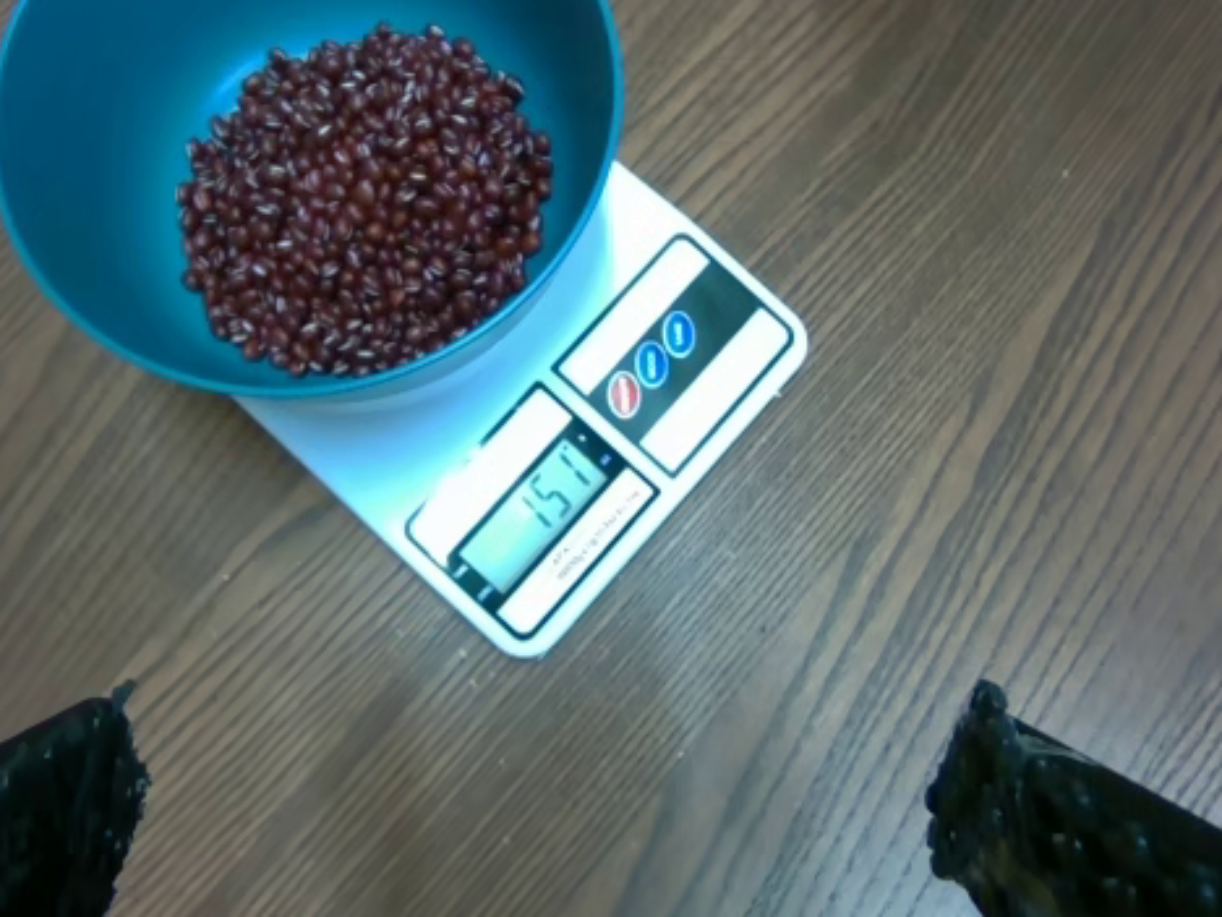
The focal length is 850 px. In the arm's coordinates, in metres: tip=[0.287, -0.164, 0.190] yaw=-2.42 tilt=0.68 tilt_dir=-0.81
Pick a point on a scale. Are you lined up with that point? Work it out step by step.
Scale: pixel (518, 468)
Where the gripper would land, going straight down: (571, 679)
Error right in the image ≈ -0.017 m
Error up in the image ≈ 0.068 m
Image right, in the arm's axes = (cos(yaw), sin(yaw)) = (cos(-2.42), sin(-2.42)) = (-0.751, -0.661)
Image up, in the arm's axes = (-sin(yaw), cos(yaw)) = (0.661, -0.751)
Move = error right × image right + error up × image up = -0.017 × (-0.751, -0.661) + 0.068 × (0.661, -0.751) = (0.058, -0.040) m
New position = tip + move = (0.287, -0.164) + (0.058, -0.040) = (0.345, -0.204) m
Length of the move = √(0.058² + (-0.040)²) = 0.070 m
Lined up (within 0.02 m)? 0.070 ≥ 0.02, so no
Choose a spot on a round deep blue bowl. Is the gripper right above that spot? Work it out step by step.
Round deep blue bowl: pixel (129, 53)
Where the gripper would land, going straight down: (571, 679)
Error right in the image ≈ -0.134 m
Error up in the image ≈ 0.186 m
Image right, in the arm's axes = (cos(yaw), sin(yaw)) = (cos(-2.42), sin(-2.42)) = (-0.751, -0.661)
Image up, in the arm's axes = (-sin(yaw), cos(yaw)) = (0.661, -0.751)
Move = error right × image right + error up × image up = -0.134 × (-0.751, -0.661) + 0.186 × (0.661, -0.751) = (0.224, -0.051) m
New position = tip + move = (0.287, -0.164) + (0.224, -0.051) = (0.511, -0.215) m
Length of the move = √(0.224² + (-0.051)²) = 0.230 m
Lined up (within 0.02 m)? 0.230 ≥ 0.02, so no
